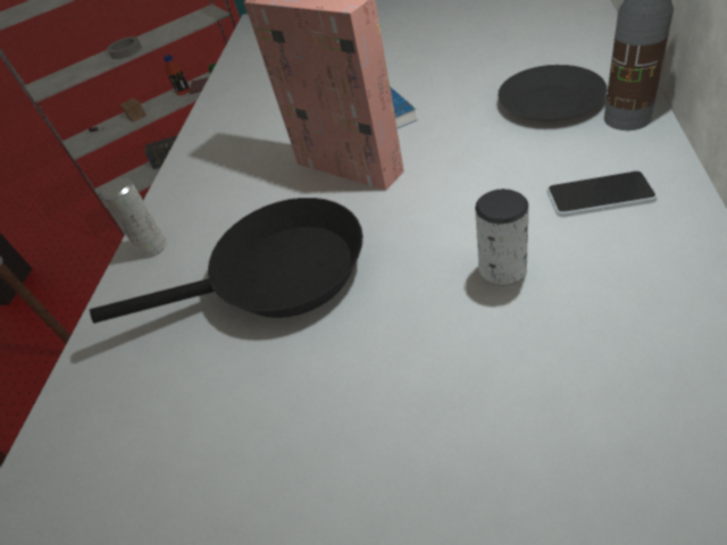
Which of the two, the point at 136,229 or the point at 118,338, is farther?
the point at 136,229

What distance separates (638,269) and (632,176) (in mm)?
188

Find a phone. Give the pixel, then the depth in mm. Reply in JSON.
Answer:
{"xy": [601, 193], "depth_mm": 845}

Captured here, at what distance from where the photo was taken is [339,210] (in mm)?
889

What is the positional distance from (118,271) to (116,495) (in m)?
0.408

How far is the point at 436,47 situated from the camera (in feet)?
4.233

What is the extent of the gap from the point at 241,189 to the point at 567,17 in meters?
0.838

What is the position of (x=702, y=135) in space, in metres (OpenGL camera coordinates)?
(0.514, 0.207, -0.849)

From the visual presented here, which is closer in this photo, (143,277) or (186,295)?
(186,295)

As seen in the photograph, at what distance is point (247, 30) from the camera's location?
62.14 inches

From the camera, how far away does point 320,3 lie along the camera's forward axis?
78.8cm

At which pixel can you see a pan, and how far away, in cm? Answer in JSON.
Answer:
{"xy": [270, 262], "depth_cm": 88.5}

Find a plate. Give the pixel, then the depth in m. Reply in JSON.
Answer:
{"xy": [552, 91], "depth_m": 1.067}

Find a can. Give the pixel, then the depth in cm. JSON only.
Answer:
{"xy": [133, 217], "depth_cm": 89.8}

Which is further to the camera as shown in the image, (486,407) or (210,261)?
(210,261)

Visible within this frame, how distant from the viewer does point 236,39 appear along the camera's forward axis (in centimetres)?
154.7

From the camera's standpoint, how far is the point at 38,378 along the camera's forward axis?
1.791 meters

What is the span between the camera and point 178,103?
6.492 feet

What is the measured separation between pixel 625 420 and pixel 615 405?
0.76 inches

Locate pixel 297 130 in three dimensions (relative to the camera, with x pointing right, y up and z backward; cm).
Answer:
(-11.8, 25.3, -99.4)

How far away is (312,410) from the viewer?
2.267 feet
